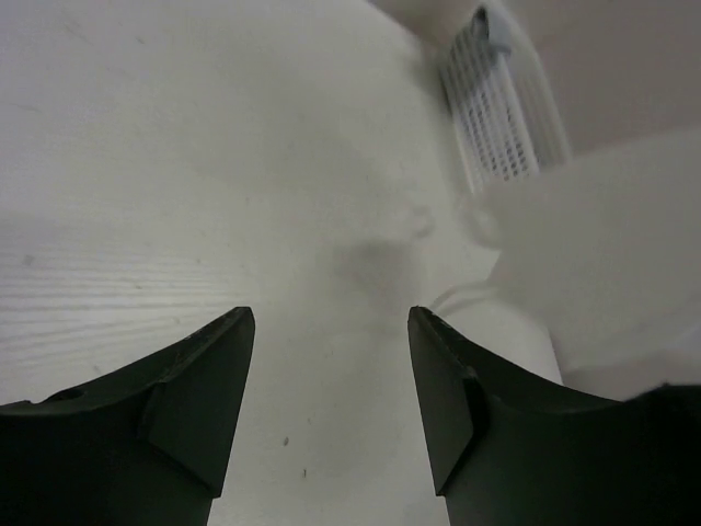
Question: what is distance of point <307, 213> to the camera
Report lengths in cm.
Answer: 36.7 centimetres

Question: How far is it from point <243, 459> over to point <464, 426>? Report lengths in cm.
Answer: 22.2 centimetres

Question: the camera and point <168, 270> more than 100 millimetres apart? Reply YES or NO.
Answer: YES

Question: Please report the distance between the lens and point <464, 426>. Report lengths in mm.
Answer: 81 millimetres

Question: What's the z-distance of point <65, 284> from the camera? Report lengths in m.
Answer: 0.221 metres

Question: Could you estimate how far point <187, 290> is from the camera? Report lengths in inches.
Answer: 10.6 inches

